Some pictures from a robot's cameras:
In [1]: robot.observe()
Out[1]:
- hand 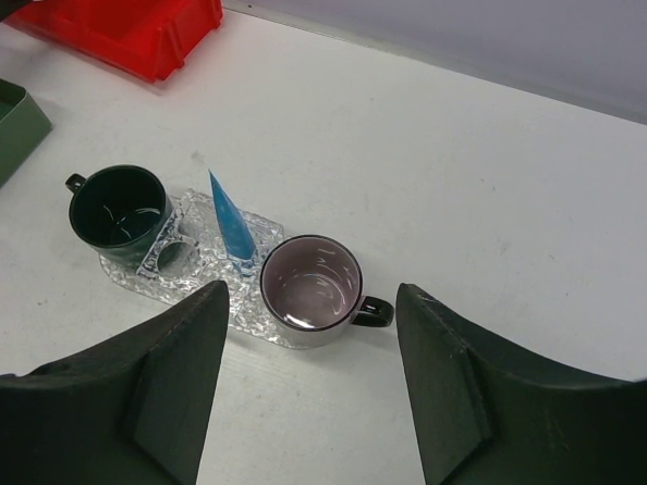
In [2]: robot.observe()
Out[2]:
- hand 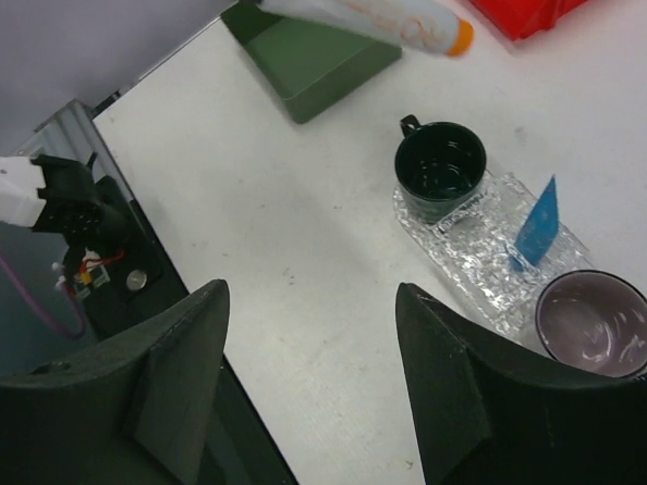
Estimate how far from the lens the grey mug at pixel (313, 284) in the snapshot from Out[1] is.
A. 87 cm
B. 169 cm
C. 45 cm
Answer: C.
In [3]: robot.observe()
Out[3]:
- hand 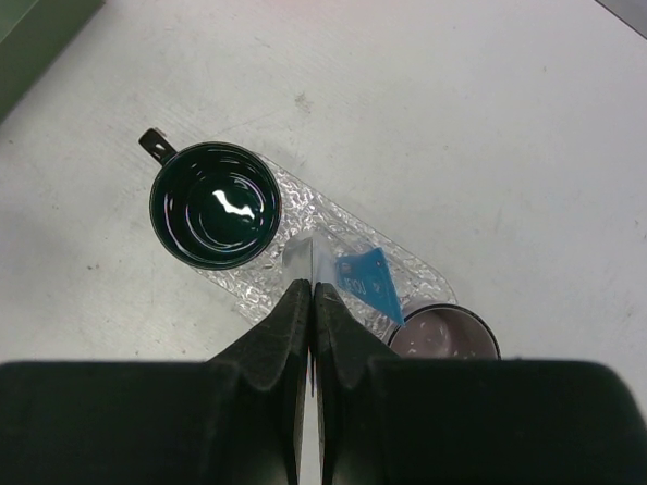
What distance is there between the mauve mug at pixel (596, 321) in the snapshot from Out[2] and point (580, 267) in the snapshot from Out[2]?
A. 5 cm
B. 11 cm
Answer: A.
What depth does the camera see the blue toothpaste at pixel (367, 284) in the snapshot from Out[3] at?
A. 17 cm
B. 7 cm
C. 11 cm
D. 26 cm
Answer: D.
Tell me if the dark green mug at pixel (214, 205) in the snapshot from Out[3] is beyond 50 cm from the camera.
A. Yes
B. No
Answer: B.
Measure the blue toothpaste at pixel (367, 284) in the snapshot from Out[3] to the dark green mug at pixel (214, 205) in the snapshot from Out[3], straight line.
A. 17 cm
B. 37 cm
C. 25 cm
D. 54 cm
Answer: A.
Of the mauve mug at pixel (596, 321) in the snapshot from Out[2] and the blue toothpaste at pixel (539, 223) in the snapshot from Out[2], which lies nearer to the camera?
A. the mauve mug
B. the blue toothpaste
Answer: B.
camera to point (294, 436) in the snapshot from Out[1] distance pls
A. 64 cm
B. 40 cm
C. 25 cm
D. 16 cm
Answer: B.
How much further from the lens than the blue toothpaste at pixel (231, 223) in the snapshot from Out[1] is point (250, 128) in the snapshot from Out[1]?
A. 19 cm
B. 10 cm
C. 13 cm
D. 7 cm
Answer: A.
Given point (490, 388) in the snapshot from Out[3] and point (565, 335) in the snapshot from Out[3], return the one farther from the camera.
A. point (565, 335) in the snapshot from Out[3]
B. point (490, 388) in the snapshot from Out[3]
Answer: A.
